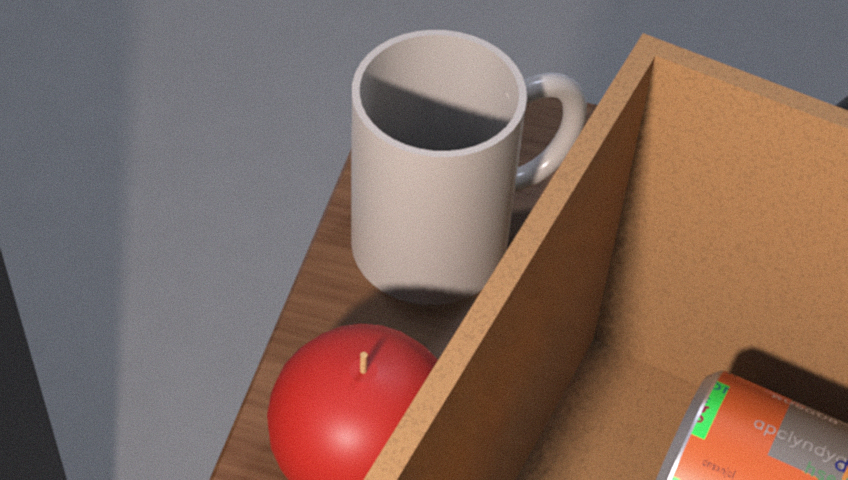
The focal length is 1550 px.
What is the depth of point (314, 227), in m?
1.768
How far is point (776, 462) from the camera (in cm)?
52.9
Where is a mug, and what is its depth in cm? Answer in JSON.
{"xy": [444, 198], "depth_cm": 60.3}
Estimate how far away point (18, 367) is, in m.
1.085
